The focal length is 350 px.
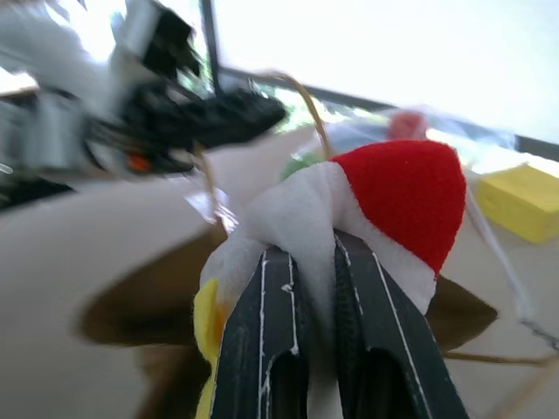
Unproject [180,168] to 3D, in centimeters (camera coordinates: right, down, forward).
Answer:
(-6.7, -2.9, 24.4)

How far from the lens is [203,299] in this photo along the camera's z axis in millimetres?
101

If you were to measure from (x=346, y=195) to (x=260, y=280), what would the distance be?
0.039 metres

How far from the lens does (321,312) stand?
0.074 m

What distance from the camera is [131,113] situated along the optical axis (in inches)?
8.61

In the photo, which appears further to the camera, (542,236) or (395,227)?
(542,236)

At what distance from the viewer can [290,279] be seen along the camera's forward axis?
0.069 metres

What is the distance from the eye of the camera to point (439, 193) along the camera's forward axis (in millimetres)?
98

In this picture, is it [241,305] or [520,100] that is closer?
[241,305]

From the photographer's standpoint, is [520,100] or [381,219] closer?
[381,219]

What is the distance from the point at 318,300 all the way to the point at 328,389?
0.019m

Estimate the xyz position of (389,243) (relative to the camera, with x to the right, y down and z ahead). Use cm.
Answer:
(3.3, 1.0, 9.9)

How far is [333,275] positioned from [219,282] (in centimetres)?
3.4

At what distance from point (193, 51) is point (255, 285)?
0.199 meters

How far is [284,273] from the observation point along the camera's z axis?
0.232 feet

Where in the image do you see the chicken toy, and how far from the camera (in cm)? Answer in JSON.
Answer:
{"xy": [384, 200], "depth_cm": 9.7}

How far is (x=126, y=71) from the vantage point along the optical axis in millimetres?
211

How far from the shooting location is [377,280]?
6.8 cm
